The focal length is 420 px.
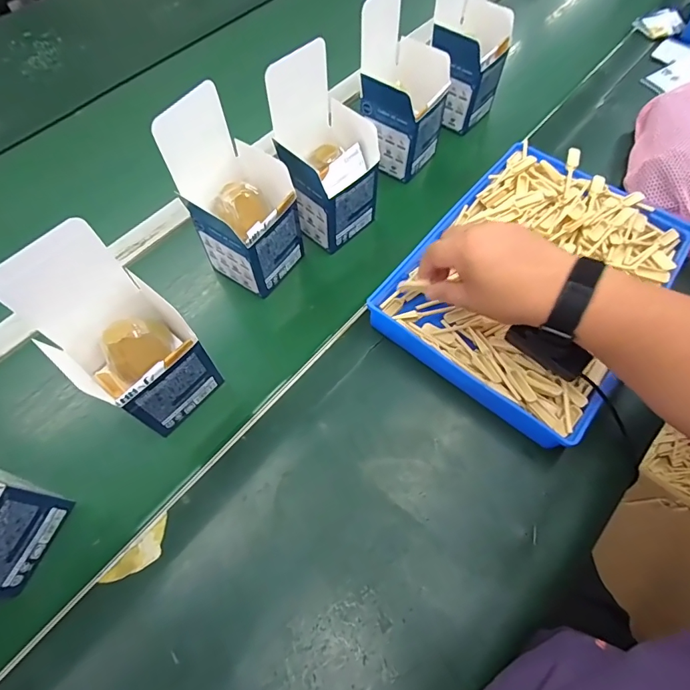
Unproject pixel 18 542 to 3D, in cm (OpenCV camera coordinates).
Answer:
(-26.2, 15.9, 33.4)

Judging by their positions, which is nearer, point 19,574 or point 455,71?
point 19,574

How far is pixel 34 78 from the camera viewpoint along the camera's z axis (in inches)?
26.08

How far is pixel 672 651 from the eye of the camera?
228 mm

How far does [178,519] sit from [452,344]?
0.311 m

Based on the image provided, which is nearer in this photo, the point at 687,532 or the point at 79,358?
the point at 79,358

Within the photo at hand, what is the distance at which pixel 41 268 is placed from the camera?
0.302 metres

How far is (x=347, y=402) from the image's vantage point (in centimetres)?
42.0

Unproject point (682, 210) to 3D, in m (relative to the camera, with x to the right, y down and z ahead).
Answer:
(0.387, -0.154, 0.484)

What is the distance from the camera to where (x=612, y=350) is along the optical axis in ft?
1.056

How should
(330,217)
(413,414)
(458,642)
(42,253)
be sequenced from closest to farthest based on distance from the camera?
(42,253) < (458,642) < (413,414) < (330,217)

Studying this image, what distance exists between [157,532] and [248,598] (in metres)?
0.099

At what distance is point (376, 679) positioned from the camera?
0.321 m

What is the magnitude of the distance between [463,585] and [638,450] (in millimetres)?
203

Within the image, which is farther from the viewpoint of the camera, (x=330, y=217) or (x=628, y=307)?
(x=330, y=217)

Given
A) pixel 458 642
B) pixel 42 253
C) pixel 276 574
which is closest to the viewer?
pixel 42 253

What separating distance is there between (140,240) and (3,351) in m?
0.194

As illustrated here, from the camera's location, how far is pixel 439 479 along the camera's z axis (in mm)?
393

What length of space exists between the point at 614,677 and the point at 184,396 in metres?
0.368

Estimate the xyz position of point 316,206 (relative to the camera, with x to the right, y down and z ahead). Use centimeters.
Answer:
(-3.2, -15.3, 46.4)

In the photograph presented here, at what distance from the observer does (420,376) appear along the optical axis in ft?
1.426

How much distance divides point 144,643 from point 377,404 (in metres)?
0.277

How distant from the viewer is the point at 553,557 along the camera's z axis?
0.364 meters
